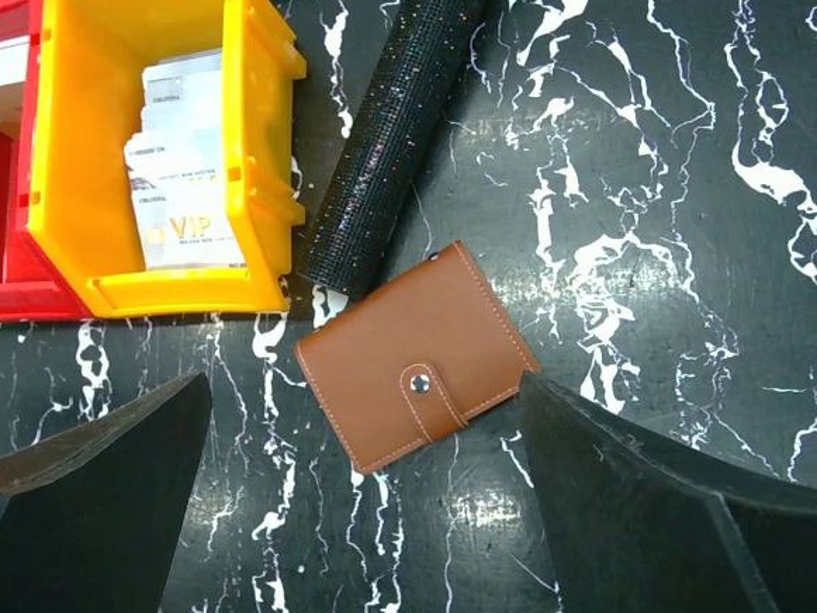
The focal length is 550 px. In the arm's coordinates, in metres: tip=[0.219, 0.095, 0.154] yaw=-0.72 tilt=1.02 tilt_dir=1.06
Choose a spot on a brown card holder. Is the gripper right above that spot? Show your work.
Brown card holder: pixel (428, 353)
Where the gripper would land: (446, 383)
Gap right in the picture ≈ -0.009 m
Gap up in the picture ≈ 0.015 m
Picture right, in the arm's axes = (cos(yaw), sin(yaw)) = (cos(-0.72), sin(-0.72)) = (0.752, -0.659)
Picture up, in the arm's axes = (-sin(yaw), cos(yaw)) = (0.659, 0.752)
Move = gap right × picture right + gap up × picture up = -0.009 × (0.752, -0.659) + 0.015 × (0.659, 0.752) = (0.003, 0.017) m
Target = tip + move = (0.219, 0.095) + (0.003, 0.017) = (0.222, 0.112) m
Distance to move = √(0.003² + 0.017²) = 0.017 m
Lined up (within 0.02 m)? 0.017 < 0.02, so yes
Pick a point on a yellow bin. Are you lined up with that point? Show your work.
Yellow bin: pixel (111, 23)
Where the gripper would land: (446, 383)
Gap right in the picture ≈ -0.182 m
Gap up in the picture ≈ 0.201 m
Picture right, in the arm's axes = (cos(yaw), sin(yaw)) = (cos(-0.72), sin(-0.72)) = (0.752, -0.659)
Picture up, in the arm's axes = (-sin(yaw), cos(yaw)) = (0.659, 0.752)
Move = gap right × picture right + gap up × picture up = -0.182 × (0.752, -0.659) + 0.201 × (0.659, 0.752) = (-0.004, 0.271) m
Target = tip + move = (0.219, 0.095) + (-0.004, 0.271) = (0.215, 0.366) m
Distance to move = √((-0.004)² + 0.271²) = 0.271 m
Lined up (within 0.02 m)? 0.271 ≥ 0.02, so no
